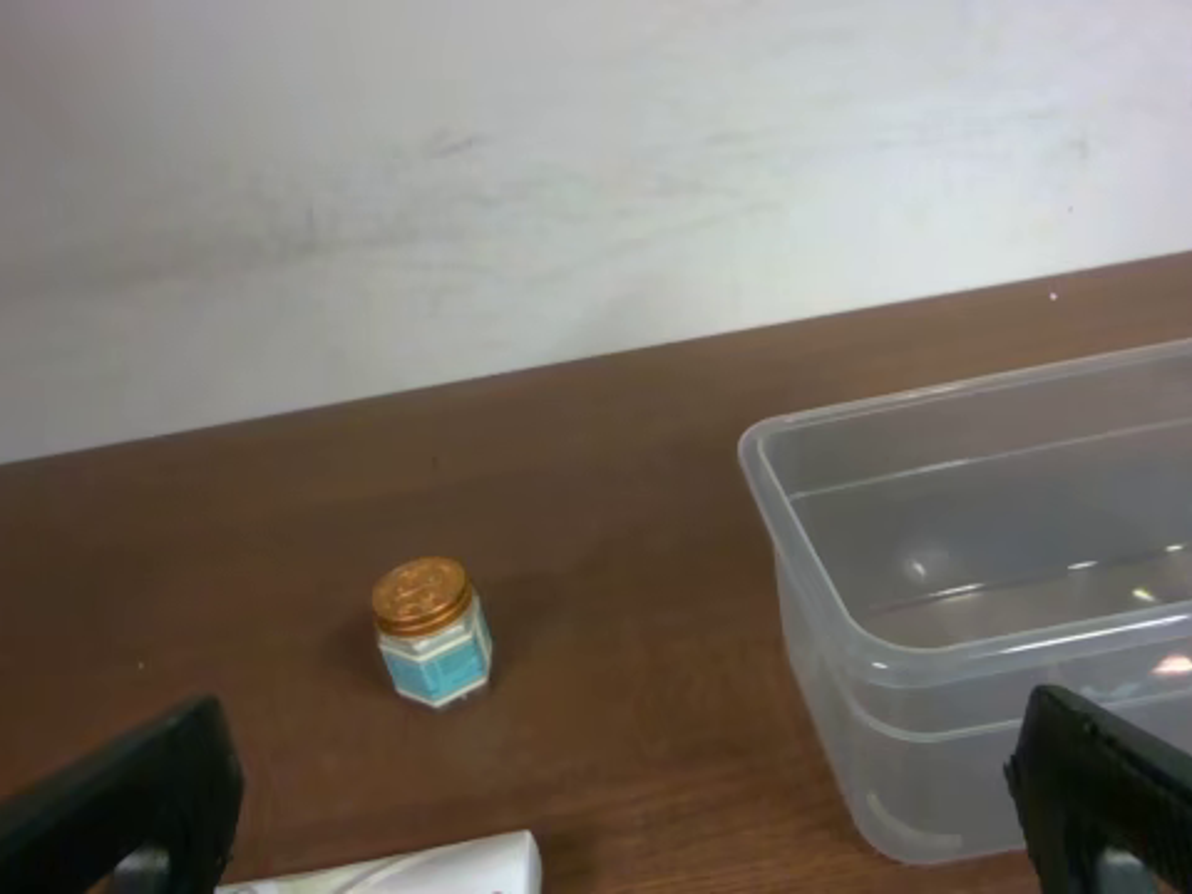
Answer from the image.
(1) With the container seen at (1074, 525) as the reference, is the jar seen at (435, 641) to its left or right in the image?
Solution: left
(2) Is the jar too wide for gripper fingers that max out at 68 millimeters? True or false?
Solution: false
